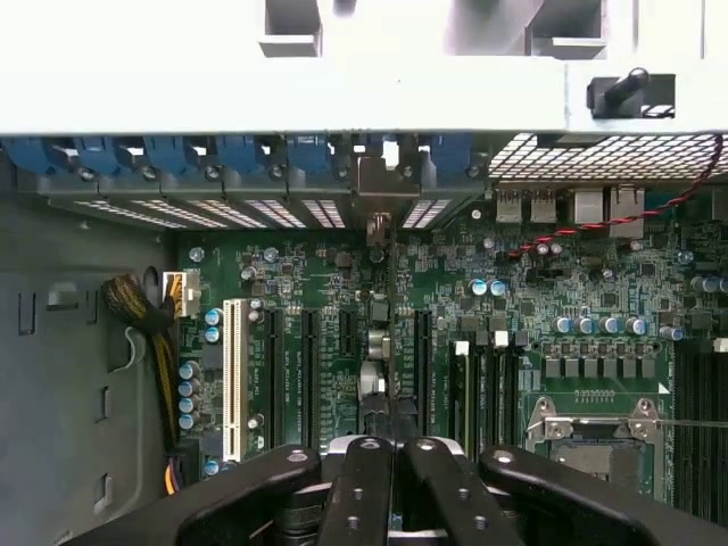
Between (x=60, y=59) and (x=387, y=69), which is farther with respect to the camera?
(x=60, y=59)

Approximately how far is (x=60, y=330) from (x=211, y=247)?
0.096 meters

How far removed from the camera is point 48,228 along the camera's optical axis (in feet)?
0.520

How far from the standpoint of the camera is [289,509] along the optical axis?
97 millimetres

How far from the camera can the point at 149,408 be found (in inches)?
9.12

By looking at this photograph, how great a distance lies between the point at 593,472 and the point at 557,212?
144mm

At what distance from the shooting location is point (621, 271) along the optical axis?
246mm

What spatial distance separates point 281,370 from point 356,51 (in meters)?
0.190

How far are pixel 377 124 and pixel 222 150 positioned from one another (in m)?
0.053

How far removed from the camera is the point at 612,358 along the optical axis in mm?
242

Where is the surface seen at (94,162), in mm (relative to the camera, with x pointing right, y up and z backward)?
(-79, 34, -131)

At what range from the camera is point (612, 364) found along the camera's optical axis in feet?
0.789

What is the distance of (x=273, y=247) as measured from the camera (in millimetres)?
249

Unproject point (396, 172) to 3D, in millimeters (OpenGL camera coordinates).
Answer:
(11, 33, -141)

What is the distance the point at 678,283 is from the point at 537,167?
125 mm

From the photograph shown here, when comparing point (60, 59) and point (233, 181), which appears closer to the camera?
point (233, 181)

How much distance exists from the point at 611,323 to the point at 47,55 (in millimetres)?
365

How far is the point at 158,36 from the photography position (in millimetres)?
270

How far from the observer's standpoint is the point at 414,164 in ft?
0.459

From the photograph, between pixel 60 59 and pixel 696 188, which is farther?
pixel 60 59

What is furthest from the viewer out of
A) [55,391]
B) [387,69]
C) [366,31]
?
[366,31]

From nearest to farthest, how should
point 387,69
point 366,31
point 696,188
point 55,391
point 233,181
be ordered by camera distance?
1. point 387,69
2. point 233,181
3. point 55,391
4. point 696,188
5. point 366,31

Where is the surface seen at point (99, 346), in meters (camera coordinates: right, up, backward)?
(-0.113, -0.029, -0.190)
